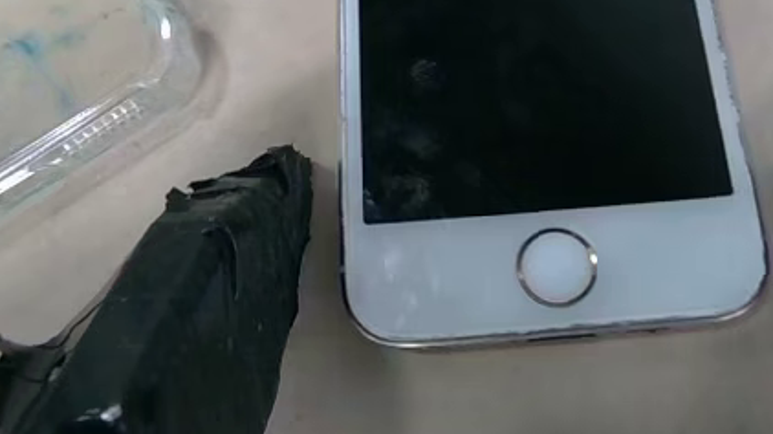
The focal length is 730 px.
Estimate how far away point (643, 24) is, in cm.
10.4
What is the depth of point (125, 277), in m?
0.065
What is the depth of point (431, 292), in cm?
9.2
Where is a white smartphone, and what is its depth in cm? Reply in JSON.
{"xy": [546, 182], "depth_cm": 9.6}
